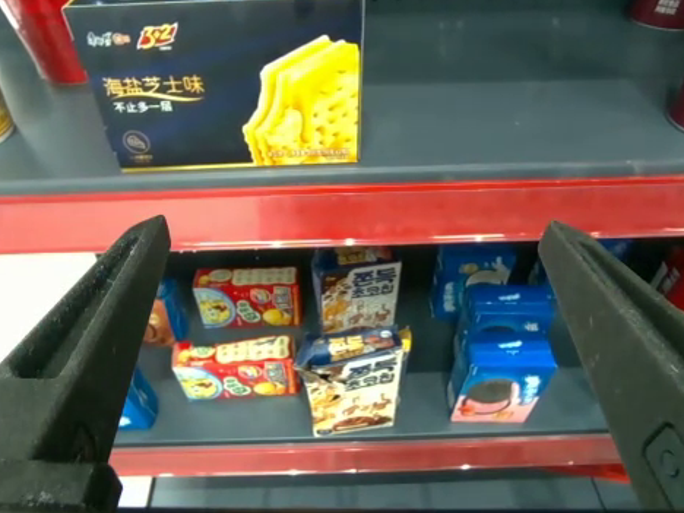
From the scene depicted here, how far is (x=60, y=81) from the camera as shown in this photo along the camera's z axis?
0.405m

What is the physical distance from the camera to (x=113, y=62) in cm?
26.6

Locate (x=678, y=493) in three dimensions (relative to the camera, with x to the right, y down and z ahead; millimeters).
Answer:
(54, 38, 79)

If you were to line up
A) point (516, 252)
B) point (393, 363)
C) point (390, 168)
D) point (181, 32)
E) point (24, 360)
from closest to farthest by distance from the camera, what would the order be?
point (24, 360) → point (181, 32) → point (390, 168) → point (393, 363) → point (516, 252)

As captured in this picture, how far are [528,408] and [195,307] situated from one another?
48.8cm

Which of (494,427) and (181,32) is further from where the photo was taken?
(494,427)

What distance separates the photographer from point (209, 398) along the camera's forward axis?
2.057 ft

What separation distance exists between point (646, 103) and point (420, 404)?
43.3 centimetres

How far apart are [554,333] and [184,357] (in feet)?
1.740

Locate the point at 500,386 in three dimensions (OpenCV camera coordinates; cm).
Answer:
(18.7, 15.4, 56.9)

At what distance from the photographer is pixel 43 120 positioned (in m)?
0.361

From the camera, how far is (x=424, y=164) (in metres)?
0.318

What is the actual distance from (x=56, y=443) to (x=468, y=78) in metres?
0.411

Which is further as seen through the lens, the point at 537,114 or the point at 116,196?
the point at 537,114

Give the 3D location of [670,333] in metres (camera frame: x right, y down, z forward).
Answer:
(0.062, 0.015, 0.091)

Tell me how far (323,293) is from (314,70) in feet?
1.252

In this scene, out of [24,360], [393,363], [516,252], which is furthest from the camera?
[516,252]

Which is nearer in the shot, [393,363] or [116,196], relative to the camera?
[116,196]

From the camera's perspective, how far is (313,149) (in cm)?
31.2

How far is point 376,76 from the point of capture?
0.407 meters

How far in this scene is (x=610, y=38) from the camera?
0.463m

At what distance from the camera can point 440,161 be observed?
1.053 feet

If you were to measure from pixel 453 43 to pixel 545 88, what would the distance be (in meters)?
0.110
